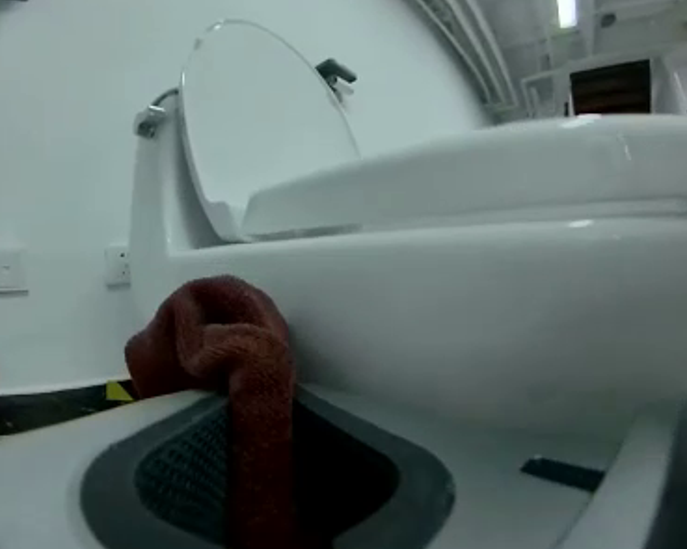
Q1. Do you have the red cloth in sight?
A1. yes

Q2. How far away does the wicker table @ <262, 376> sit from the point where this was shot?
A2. I'd need a view that shows the wicker table, and this one doesn't.

